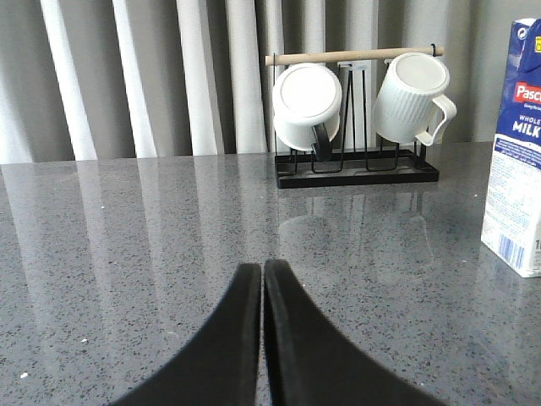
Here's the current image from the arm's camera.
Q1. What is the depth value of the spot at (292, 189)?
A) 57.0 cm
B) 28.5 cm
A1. A)

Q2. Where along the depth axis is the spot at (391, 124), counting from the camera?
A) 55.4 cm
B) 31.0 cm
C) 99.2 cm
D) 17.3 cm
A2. A)

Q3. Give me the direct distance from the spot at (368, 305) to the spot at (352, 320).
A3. 2.3 cm

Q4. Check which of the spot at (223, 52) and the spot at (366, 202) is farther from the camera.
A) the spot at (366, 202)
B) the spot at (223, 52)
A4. B)

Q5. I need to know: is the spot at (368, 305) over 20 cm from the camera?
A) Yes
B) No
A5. A)

